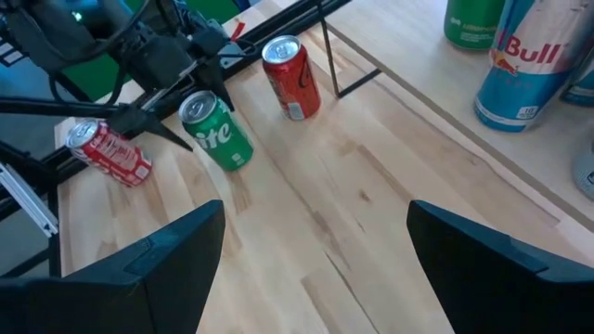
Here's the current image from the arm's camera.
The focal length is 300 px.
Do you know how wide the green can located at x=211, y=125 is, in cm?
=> Approx. 6.1 cm.
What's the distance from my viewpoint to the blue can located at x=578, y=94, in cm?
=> Approx. 22.7 cm.
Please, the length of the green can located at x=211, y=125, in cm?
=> Approx. 12.9 cm.
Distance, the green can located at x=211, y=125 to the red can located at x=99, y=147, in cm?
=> Approx. 17.6 cm.
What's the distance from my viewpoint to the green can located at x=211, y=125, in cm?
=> Approx. 39.9 cm.
